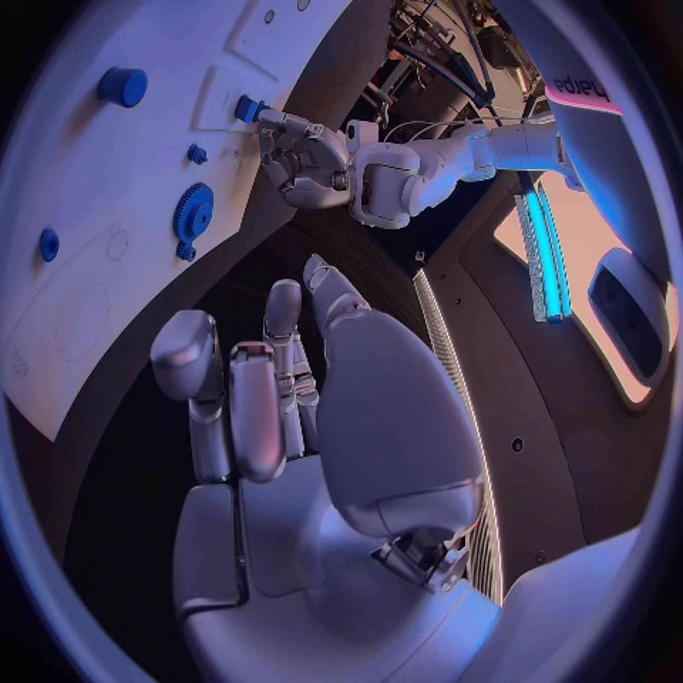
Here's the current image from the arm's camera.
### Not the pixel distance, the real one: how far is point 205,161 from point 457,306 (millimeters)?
Roughly 2537 millimeters

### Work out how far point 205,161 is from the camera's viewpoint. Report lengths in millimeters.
Roughly 135 millimeters

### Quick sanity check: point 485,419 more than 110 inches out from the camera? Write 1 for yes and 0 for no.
0

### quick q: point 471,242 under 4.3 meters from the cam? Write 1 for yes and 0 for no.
1

